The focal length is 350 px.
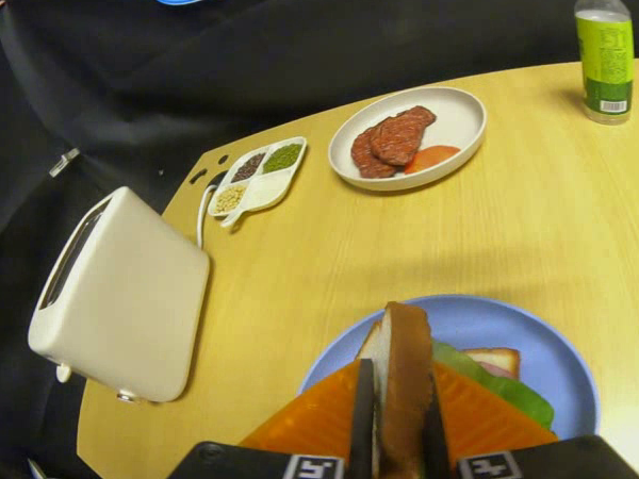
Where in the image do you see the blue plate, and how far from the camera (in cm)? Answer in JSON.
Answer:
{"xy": [547, 343], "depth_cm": 18.0}

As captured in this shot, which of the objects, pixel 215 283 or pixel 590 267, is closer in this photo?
pixel 590 267

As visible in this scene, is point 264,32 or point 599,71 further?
point 264,32

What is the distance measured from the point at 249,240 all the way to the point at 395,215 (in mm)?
190

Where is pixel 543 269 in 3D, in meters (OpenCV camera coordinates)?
(0.172, 0.029, 0.231)

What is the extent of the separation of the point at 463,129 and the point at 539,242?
206 mm

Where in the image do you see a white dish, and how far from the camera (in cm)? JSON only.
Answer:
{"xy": [452, 114], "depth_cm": 40.4}

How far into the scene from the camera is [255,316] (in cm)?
34.5

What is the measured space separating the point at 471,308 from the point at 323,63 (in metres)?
0.538

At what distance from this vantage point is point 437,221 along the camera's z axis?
1.031 ft

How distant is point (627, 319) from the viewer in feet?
0.553

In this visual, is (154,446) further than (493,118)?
No

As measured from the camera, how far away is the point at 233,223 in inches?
18.90

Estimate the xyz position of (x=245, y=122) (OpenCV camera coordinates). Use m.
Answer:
(-0.169, -0.281, 0.703)

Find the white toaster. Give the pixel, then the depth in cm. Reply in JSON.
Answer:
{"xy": [124, 295], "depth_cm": 28.4}

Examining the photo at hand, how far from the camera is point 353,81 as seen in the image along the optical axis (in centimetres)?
56.9

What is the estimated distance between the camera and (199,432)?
28.0 cm

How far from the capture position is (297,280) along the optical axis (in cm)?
35.1

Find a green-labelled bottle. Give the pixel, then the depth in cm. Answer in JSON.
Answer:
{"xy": [604, 48], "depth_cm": 20.1}

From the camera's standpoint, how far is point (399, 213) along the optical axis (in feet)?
1.132

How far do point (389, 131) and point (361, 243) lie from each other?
0.170 meters

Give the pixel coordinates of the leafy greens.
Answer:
(500,385)
